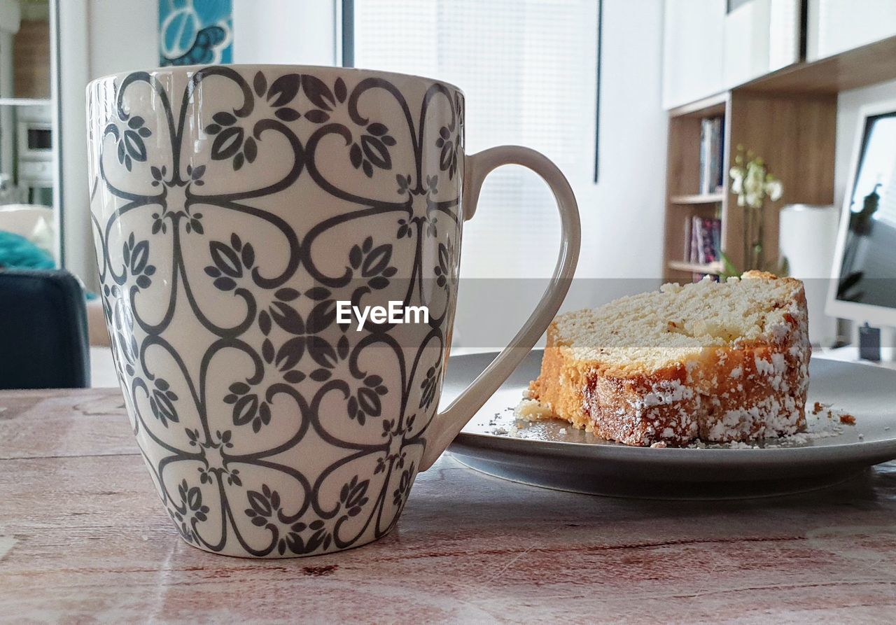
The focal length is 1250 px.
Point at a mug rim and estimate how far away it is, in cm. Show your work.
Position in the image: (272, 66)
Endpoints: (89, 82), (466, 95)
Apparent span = √((466 − 89)² + (95 − 82)²) = 377 px
True span ≈ 8.4 cm
Depth = focal length × true span ÷ apparent span = 1250 × 8.4 ÷ 377 = 27.9 cm
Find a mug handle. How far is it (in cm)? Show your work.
Position in the image: (544, 306)
Endpoints: (428, 467), (544, 156)
Apparent span = √((544 − 428)² + (467 − 156)²) = 332 px
True span ≈ 8.6 cm
Depth = focal length × true span ÷ apparent span = 1250 × 8.6 ÷ 332 = 32.4 cm
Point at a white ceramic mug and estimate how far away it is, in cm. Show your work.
Position in the image: (274, 284)
Endpoints: (278, 66), (303, 553)
Apparent span = √((303 − 278)² + (553 − 66)²) = 488 px
True span ≈ 11.1 cm
Depth = focal length × true span ÷ apparent span = 1250 × 11.1 ÷ 488 = 28.4 cm
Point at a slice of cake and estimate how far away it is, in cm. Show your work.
Position in the image: (682, 362)
Endpoints: (531, 384), (811, 349)
Apparent span = √((811 − 531)² + (384 − 349)²) = 282 px
True span ≈ 8.8 cm
Depth = focal length × true span ÷ apparent span = 1250 × 8.8 ÷ 282 = 39.0 cm
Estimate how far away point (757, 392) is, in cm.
37.7
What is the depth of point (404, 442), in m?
0.299
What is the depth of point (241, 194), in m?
0.276
